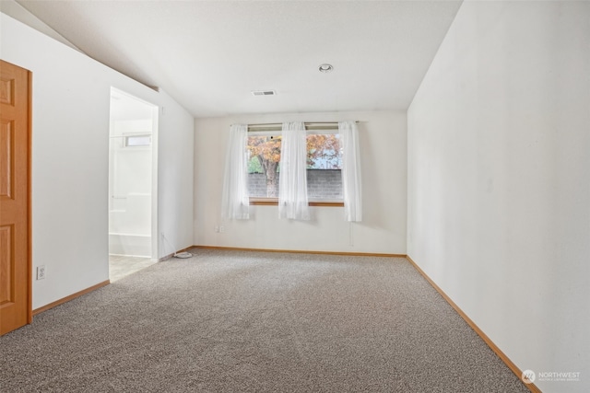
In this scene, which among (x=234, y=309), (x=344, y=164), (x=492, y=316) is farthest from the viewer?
(x=344, y=164)

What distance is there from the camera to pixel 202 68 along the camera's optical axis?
3.37m

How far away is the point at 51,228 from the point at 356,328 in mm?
2662

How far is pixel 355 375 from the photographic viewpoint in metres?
1.51

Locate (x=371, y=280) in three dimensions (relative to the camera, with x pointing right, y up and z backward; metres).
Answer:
(0.89, -0.97, -3.18)

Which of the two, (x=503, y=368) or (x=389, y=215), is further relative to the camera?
(x=389, y=215)

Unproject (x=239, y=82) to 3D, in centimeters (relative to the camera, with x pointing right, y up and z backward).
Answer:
(-74, 151, -364)

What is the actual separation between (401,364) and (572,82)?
1.64m

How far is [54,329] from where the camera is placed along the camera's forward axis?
2.00m

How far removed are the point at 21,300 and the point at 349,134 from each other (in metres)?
4.04

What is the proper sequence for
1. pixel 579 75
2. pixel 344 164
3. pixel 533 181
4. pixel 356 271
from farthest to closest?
pixel 344 164 → pixel 356 271 → pixel 533 181 → pixel 579 75

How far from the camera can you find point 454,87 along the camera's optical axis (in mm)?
2383

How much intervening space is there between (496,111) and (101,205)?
140 inches

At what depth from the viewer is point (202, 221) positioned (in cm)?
475

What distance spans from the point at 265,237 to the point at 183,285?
5.88 ft

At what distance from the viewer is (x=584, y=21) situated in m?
1.15

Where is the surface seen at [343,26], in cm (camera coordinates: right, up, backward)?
(46, 161, -260)

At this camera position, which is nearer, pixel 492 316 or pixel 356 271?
pixel 492 316

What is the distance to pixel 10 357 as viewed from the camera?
165 cm

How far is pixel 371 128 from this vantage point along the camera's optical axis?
14.2ft

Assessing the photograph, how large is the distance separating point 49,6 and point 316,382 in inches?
150

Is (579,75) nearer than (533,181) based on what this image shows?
Yes

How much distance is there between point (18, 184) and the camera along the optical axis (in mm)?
2012
